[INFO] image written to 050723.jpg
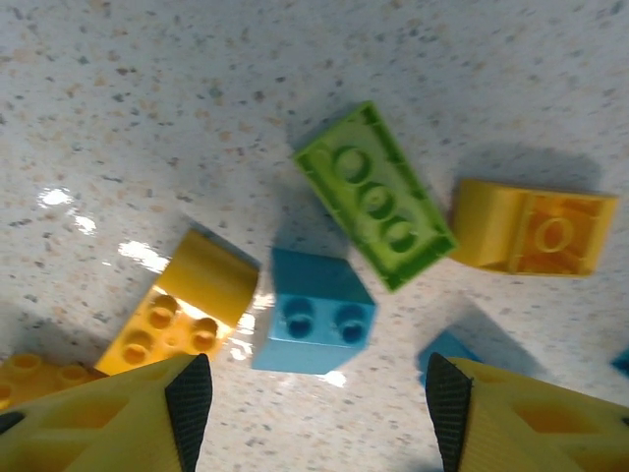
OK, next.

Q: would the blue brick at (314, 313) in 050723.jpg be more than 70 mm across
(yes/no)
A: No
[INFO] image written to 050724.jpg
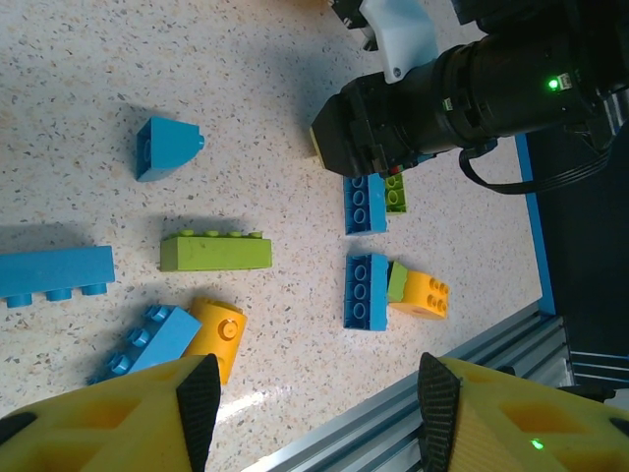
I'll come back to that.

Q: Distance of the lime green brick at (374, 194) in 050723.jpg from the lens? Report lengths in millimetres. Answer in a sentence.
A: The camera is separated from the lime green brick at (374, 194) in 050723.jpg by 136 mm.
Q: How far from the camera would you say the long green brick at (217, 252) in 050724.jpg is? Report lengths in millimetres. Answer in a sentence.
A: The long green brick at (217, 252) in 050724.jpg is at a depth of 232 mm.
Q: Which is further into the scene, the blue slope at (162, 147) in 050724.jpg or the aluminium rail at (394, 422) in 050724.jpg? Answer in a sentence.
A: Comparing the blue slope at (162, 147) in 050724.jpg with the aluminium rail at (394, 422) in 050724.jpg, the object at greater depth is the aluminium rail.
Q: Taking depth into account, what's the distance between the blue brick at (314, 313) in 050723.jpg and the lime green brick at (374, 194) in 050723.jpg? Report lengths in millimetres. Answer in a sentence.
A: As the crow flies, the blue brick at (314, 313) in 050723.jpg to the lime green brick at (374, 194) in 050723.jpg is 49 mm.
